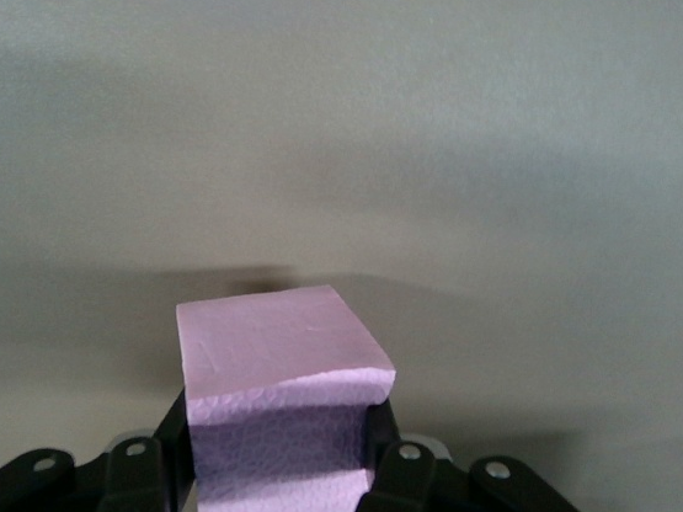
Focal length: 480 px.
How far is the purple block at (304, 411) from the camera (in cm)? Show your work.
Physical size ≈ 5.0 cm
Opposite edges: (190, 424), (372, 404)
Size in pixels = √((372 − 190)² + (424 − 404)²) = 183 px
Depth = focal length × physical size ÷ size in pixels = 480 × 5.0 ÷ 183 = 13.1 cm
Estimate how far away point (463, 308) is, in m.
0.234
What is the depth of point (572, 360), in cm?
25.2
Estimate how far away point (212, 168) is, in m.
0.200
